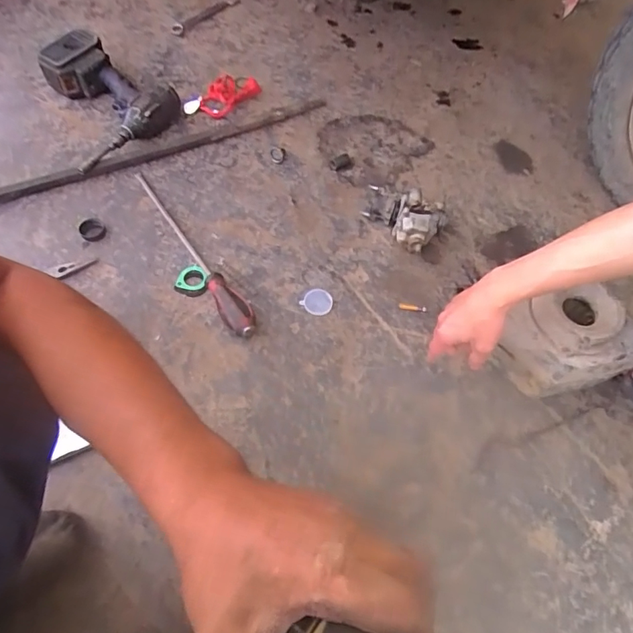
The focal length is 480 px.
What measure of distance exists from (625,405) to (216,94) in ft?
3.044

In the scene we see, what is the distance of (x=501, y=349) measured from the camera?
0.701 metres

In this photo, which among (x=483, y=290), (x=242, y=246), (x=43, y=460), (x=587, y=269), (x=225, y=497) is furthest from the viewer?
(x=242, y=246)

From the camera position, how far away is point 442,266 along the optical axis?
82.8cm

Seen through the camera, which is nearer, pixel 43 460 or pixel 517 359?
pixel 43 460

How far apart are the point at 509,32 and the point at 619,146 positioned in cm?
52.3

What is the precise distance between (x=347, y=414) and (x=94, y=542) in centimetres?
36.5

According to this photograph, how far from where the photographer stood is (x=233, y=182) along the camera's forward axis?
2.924ft

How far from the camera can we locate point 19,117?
0.961m

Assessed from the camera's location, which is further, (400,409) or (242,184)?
(242,184)

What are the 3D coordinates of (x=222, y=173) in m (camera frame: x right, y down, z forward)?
(-0.175, -0.269, 0.902)

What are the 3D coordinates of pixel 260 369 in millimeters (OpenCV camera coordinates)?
(-84, 79, 718)

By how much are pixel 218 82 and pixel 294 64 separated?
18.1 cm

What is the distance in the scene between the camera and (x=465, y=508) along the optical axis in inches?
25.76

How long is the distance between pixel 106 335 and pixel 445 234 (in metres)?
0.662

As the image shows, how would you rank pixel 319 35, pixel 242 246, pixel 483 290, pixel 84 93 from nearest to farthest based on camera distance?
1. pixel 483 290
2. pixel 242 246
3. pixel 84 93
4. pixel 319 35

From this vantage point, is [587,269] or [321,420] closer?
[587,269]

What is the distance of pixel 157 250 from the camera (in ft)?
2.644

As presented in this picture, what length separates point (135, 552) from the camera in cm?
59.9

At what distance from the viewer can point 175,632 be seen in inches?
21.72

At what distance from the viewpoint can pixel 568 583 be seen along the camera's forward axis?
0.607m

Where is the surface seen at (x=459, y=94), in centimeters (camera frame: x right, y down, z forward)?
(30.9, -47.9, 103.9)

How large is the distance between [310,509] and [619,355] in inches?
21.41
